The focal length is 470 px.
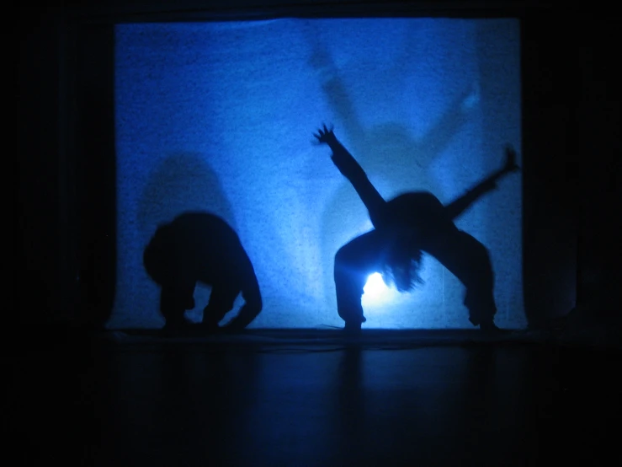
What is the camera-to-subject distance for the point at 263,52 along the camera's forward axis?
2.60 meters

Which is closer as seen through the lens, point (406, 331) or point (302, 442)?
point (302, 442)

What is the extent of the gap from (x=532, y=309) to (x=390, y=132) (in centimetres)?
122

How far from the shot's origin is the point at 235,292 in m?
2.57

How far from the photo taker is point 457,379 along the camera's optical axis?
1.71 meters

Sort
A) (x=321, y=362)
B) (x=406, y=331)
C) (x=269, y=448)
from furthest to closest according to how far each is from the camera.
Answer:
1. (x=406, y=331)
2. (x=321, y=362)
3. (x=269, y=448)

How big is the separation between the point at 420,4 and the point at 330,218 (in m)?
1.24

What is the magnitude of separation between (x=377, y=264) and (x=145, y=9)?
190 centimetres

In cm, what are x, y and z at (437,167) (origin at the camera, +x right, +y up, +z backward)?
(68, 36, -253)

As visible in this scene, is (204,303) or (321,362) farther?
(204,303)

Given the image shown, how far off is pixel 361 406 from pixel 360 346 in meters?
0.96

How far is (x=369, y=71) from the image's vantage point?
100 inches

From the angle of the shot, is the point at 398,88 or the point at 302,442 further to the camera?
the point at 398,88

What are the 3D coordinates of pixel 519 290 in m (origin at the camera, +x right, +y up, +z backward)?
(1.12, -0.31, -2.52)

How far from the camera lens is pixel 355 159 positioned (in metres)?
2.54

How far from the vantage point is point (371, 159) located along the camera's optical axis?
253 cm

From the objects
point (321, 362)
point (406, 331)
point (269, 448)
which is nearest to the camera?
point (269, 448)

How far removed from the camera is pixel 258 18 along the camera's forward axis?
2613 millimetres

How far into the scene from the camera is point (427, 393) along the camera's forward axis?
1.55m

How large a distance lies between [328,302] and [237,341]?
20.6 inches

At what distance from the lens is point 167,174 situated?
2609 mm

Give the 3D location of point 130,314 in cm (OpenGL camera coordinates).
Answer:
(-101, -45, -262)

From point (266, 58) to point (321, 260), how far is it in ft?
3.79
